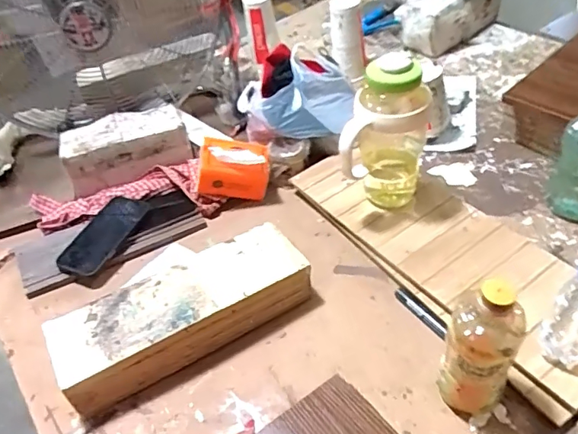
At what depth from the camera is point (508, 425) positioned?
565 mm

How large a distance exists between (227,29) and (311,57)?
23.5cm

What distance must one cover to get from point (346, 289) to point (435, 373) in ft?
0.586

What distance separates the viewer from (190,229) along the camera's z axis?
0.848 m

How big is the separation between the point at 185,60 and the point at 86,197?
449 millimetres

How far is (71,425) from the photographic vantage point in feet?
1.930

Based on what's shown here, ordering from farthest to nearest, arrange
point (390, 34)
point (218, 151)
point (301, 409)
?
point (390, 34) → point (218, 151) → point (301, 409)

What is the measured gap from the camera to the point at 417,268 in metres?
0.707

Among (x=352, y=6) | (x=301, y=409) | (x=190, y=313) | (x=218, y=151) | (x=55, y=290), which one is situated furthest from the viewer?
(x=352, y=6)

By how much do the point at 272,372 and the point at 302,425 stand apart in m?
0.101

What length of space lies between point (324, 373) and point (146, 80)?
86.1cm

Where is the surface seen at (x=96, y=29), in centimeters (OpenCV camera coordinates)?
(-32.9, -31.9, 82.0)

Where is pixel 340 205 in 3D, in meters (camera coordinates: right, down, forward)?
(0.086, -0.019, 0.816)

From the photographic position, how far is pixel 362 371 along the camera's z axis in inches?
24.66

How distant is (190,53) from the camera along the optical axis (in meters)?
1.186

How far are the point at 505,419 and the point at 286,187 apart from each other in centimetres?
51.2

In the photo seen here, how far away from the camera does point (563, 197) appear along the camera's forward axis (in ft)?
2.518

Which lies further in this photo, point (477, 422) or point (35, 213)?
point (35, 213)

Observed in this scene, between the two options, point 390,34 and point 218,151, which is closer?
point 218,151

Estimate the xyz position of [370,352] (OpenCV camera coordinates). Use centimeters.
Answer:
(10.8, 18.0, 64.6)

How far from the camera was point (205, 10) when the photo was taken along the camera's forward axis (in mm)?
1017

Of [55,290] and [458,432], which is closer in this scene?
[458,432]

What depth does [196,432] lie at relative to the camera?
0.584 meters
